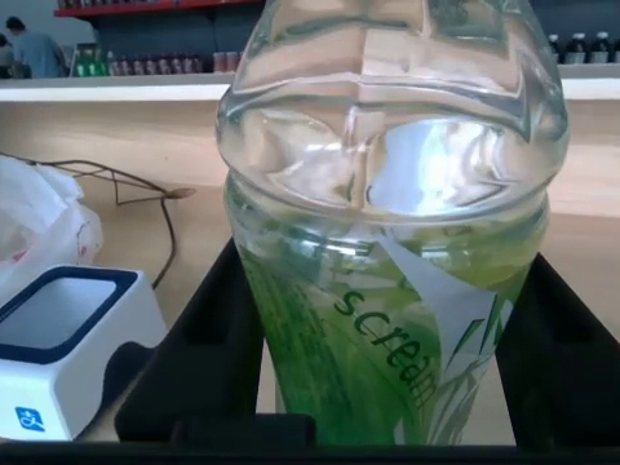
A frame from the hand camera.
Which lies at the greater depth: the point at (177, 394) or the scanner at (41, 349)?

the scanner at (41, 349)

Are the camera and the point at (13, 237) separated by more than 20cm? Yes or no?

yes

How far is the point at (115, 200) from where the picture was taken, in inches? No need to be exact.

approximately 28in

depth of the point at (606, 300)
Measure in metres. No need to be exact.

approximately 0.35m

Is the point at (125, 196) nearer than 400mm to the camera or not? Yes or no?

no

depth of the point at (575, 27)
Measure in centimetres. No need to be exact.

approximately 158cm

